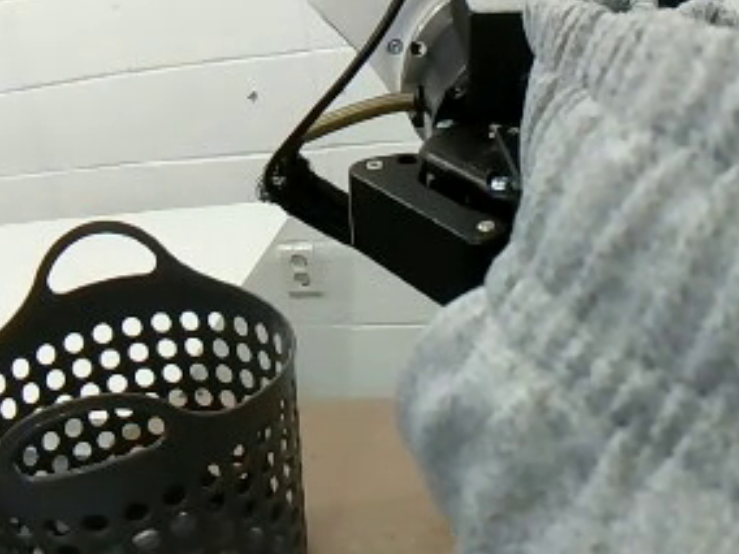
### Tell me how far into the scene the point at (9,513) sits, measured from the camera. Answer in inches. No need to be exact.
19 in

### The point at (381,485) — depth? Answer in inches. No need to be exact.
29 in

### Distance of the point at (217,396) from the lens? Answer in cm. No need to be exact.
70 cm

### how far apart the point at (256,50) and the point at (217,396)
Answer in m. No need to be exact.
1.15 m

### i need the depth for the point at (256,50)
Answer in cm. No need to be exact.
173 cm

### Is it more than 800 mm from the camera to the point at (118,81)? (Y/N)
Y

